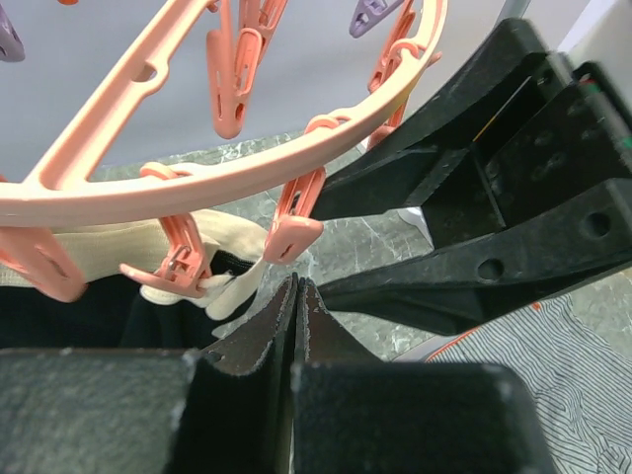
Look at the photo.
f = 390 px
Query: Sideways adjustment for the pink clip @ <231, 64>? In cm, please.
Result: 3.7 left
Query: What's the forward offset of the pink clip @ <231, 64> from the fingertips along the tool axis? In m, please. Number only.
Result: 0.108
